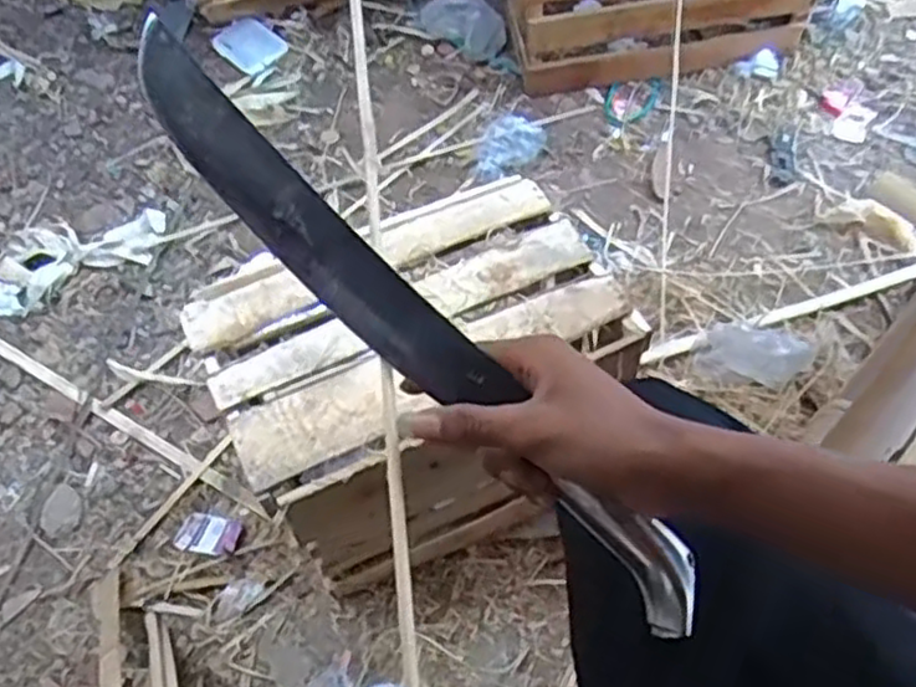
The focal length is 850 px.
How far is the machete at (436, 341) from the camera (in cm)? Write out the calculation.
Edges: (140, 61), (695, 616)
True size ≈ 40.2 cm
Size in the image = √((695 - 140)² + (616 - 61)²) = 785 px
Distance from the camera = focal length × true size / size in the image = 850 × 40.2 / 785 = 43.5 cm
